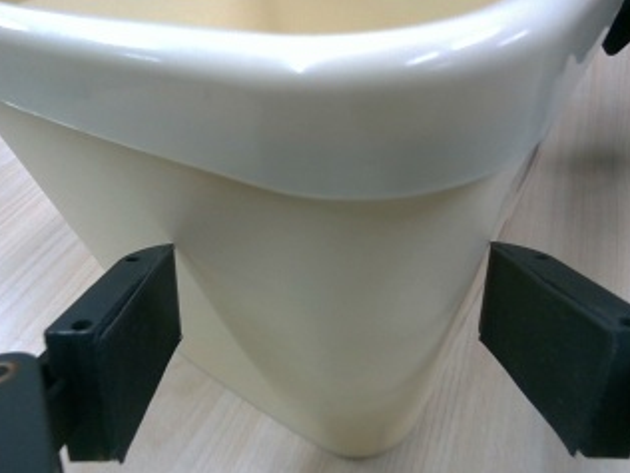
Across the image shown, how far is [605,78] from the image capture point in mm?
322

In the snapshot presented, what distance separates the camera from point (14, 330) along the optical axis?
0.692 feet

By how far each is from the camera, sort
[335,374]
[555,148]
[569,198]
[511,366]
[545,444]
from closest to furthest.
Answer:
[511,366] → [335,374] → [545,444] → [569,198] → [555,148]

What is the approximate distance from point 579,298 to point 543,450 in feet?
0.366

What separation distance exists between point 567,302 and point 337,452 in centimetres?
11.3

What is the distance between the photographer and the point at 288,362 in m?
0.122

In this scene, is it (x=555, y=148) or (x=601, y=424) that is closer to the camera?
(x=601, y=424)

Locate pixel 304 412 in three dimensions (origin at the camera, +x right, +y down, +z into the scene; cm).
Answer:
(-0.4, 5.8, 14.3)

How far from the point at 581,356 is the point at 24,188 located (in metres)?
0.336

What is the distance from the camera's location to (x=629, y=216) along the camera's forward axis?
0.754ft

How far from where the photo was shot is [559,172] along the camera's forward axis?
10.12 inches

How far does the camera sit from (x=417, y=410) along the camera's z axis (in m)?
0.157

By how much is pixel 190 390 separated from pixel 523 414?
0.439ft

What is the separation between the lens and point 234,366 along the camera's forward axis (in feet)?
0.499

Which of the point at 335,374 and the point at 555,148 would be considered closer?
the point at 335,374

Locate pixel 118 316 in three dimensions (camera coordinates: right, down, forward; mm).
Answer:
(-33, 13, 70)

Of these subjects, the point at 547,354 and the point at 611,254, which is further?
the point at 611,254

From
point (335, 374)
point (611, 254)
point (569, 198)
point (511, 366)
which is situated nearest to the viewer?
point (511, 366)

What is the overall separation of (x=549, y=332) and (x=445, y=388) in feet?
0.348

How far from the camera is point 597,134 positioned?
0.278m

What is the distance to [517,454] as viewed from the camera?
0.516 feet

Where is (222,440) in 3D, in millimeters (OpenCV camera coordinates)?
(-37, 80, 168)

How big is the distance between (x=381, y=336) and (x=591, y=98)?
1.001 feet
